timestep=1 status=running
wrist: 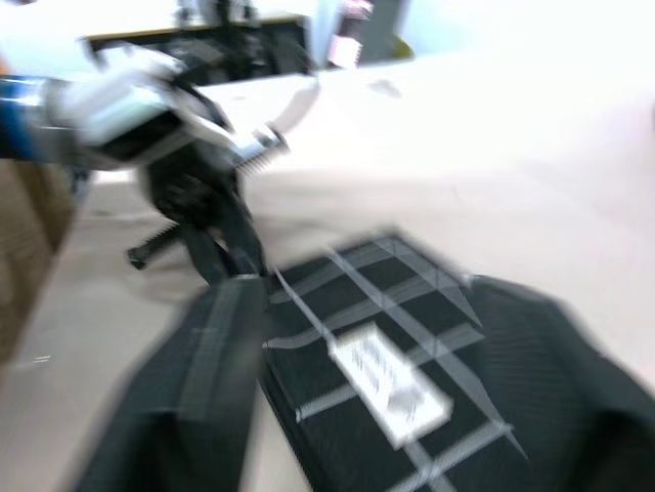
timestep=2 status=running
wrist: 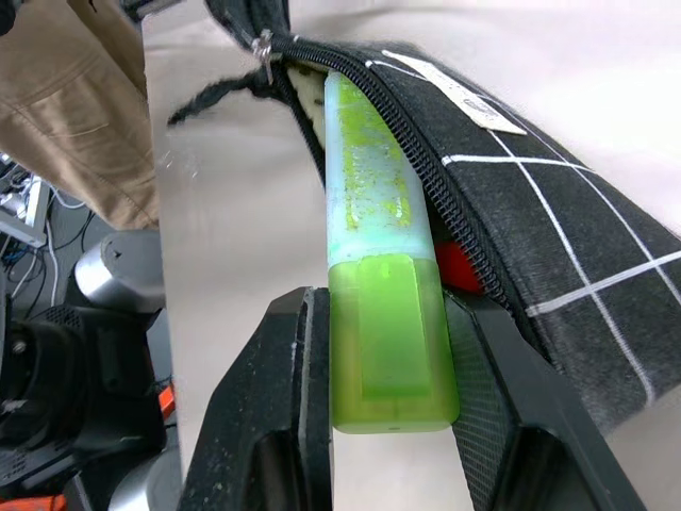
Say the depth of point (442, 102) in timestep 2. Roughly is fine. 127 millimetres, roughly.
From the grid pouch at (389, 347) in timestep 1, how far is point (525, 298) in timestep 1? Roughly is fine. My estimate is 116 millimetres.
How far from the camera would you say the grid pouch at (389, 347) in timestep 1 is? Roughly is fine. It's roughly 192 millimetres from the lens.
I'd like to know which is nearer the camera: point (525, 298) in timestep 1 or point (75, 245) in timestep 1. Closer: point (525, 298) in timestep 1
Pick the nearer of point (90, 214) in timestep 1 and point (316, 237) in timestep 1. The nearer one is point (316, 237) in timestep 1.
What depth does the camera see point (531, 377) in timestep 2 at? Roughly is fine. Around 65 millimetres.
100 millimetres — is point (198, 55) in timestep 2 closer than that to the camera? No.
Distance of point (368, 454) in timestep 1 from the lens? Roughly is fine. 152 millimetres from the camera.
